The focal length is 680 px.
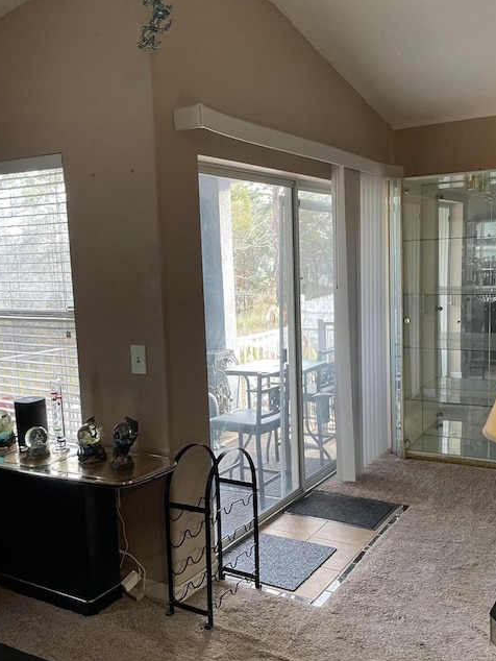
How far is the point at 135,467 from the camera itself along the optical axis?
2634 mm

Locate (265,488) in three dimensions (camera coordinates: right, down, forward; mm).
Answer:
(94, 870, 3728)

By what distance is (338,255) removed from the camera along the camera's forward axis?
407 centimetres

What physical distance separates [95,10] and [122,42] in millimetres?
201

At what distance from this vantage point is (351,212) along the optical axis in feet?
13.5

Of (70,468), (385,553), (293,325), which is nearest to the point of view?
(70,468)

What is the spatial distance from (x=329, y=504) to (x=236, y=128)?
2160 millimetres

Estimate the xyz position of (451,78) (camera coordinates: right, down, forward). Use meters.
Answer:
(1.17, -1.45, 4.01)

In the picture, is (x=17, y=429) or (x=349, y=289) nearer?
(x=17, y=429)

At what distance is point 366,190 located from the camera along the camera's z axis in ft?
14.4

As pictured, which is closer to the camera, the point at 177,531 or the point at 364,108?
the point at 177,531

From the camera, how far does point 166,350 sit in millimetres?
2738

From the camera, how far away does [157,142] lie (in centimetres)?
268

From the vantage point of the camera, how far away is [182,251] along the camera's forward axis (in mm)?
2812

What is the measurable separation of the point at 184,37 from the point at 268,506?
7.84 feet

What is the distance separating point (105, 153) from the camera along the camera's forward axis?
2801mm

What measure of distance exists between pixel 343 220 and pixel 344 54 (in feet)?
2.93

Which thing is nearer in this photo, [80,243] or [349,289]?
[80,243]

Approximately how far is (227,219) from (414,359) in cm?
202

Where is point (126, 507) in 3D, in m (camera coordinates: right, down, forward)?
(-0.52, 0.75, 2.86)

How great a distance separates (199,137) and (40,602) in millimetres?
2060

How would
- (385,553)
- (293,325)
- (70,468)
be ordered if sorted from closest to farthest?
1. (70,468)
2. (385,553)
3. (293,325)

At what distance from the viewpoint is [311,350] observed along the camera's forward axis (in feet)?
13.6
